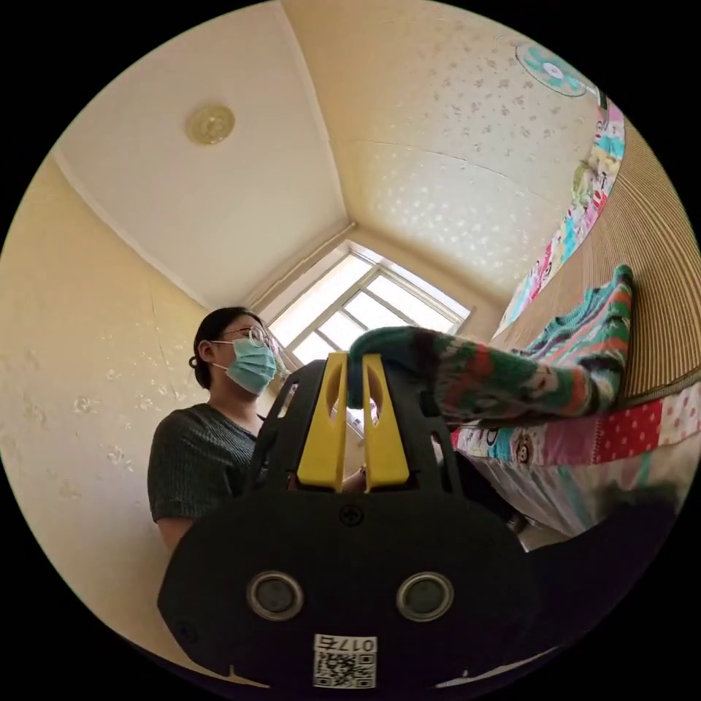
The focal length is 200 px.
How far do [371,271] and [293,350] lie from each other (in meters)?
1.49

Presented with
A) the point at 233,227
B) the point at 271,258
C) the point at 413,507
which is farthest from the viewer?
the point at 271,258

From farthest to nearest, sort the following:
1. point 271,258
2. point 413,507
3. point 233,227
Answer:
point 271,258 > point 233,227 > point 413,507

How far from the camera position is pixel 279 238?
2.28 metres

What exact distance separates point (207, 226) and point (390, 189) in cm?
199.9

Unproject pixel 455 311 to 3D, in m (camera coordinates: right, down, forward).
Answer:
(1.259, -0.544, 2.243)

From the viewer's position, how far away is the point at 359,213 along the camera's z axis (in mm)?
2452

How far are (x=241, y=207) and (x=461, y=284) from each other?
2652mm

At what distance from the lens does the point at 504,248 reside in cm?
142.0

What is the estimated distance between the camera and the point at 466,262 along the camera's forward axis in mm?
1911

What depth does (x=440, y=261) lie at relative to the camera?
2.19 m

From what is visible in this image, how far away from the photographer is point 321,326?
2.58 metres

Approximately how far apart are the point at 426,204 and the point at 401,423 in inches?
93.16

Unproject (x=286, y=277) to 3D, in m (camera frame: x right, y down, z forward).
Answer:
(-0.921, -1.133, 2.740)

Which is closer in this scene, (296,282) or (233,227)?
(233,227)

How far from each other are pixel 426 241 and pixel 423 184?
70.6 centimetres

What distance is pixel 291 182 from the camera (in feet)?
5.82

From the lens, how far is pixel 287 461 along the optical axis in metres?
0.06

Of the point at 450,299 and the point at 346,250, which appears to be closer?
the point at 450,299

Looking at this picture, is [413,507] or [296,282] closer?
[413,507]

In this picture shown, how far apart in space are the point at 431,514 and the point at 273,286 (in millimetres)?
3072

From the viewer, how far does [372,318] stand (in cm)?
244.0

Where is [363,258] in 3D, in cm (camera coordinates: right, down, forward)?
(18.7, -145.4, 282.2)
